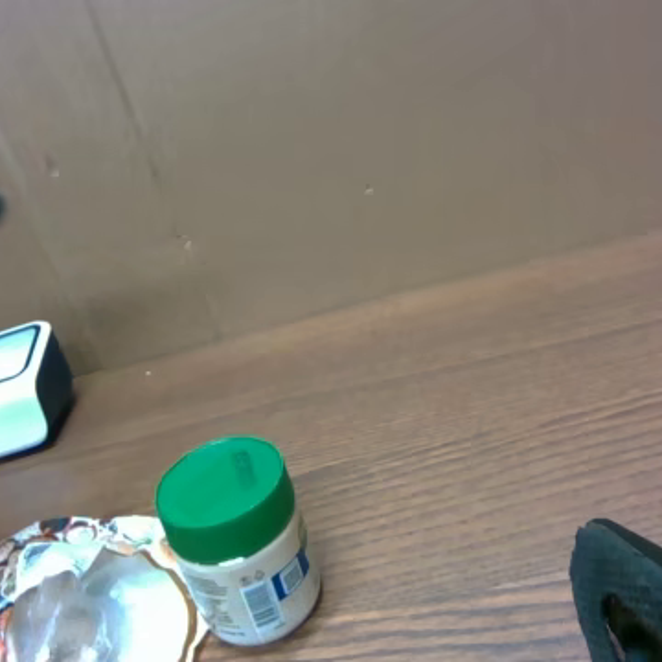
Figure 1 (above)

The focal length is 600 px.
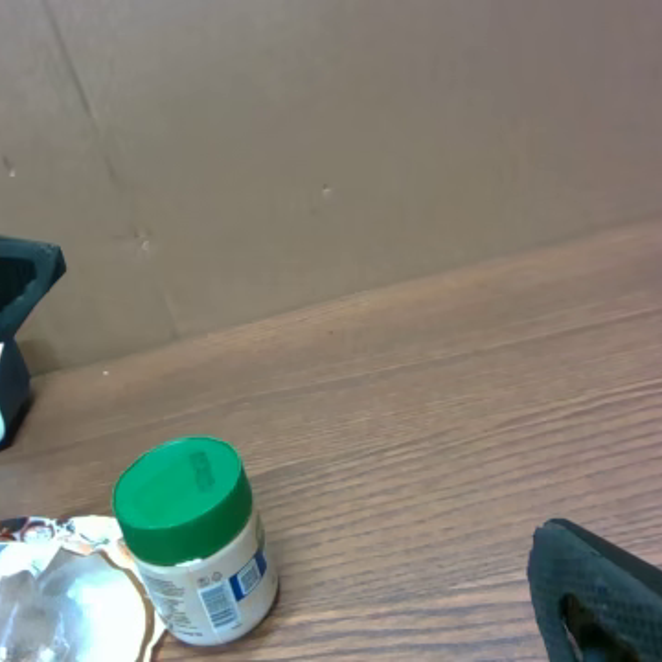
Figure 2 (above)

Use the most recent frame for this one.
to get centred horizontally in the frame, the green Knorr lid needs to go right.
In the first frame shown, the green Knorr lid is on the left.
